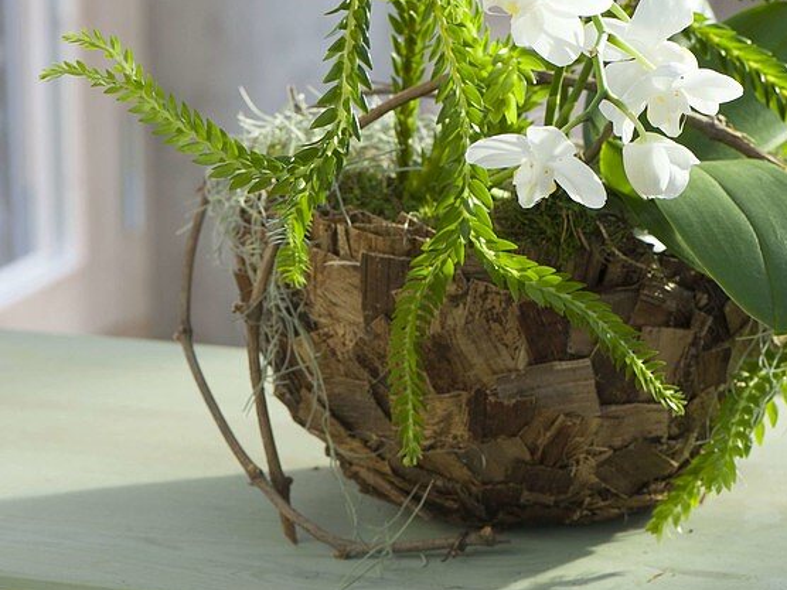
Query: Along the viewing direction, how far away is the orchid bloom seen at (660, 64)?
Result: 1.36 m.
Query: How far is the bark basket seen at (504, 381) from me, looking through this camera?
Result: 1.43 m.
